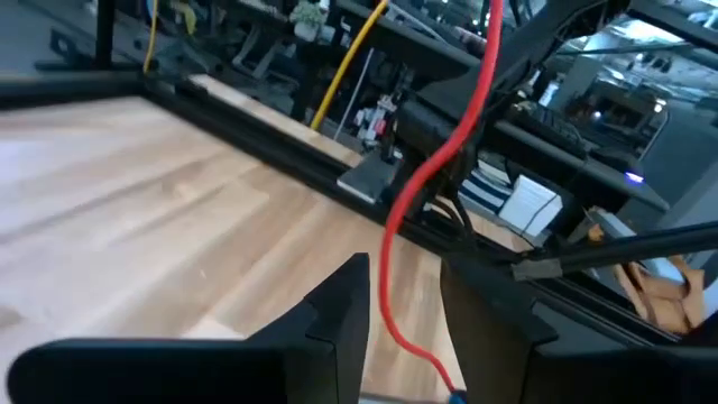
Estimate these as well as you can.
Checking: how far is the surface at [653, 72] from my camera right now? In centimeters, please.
I'd estimate 295.3 centimeters.
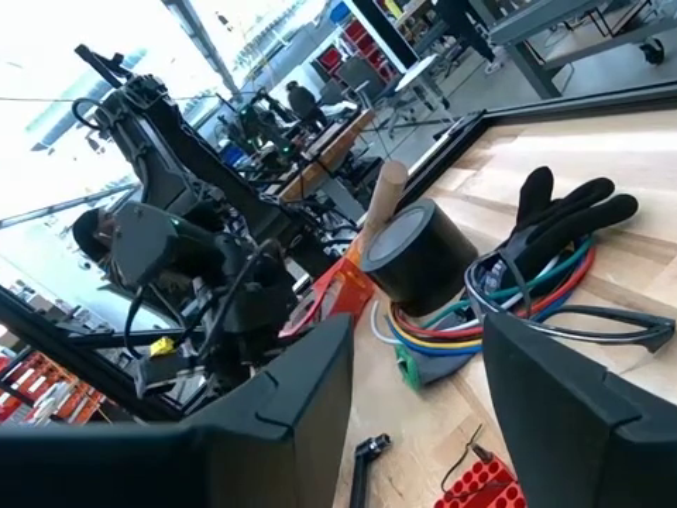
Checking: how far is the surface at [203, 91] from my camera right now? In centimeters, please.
I'd estimate 478.5 centimeters.
